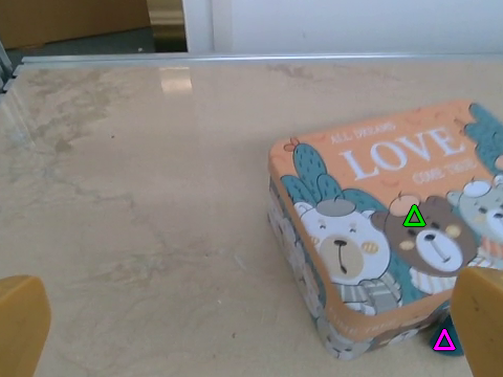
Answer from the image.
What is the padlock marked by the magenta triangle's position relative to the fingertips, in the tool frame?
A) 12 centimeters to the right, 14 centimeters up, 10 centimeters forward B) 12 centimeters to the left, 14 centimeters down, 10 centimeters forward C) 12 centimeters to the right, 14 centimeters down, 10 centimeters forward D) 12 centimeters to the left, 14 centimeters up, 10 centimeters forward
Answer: C
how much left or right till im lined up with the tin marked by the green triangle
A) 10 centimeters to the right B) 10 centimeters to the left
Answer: A
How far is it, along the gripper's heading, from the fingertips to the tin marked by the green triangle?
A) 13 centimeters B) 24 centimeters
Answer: A
